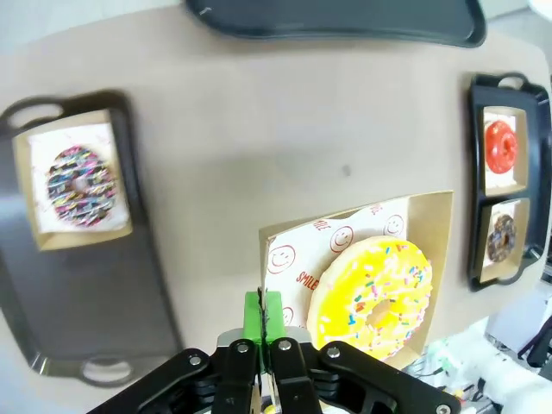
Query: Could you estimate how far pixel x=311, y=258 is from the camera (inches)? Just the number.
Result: 6.4
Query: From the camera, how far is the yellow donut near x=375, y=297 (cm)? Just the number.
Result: 17.3
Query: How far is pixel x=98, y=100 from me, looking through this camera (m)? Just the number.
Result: 0.310
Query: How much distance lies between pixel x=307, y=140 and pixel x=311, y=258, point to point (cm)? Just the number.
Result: 25.6
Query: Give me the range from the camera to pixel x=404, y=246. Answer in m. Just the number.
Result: 0.173
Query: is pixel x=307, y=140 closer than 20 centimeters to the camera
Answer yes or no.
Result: no
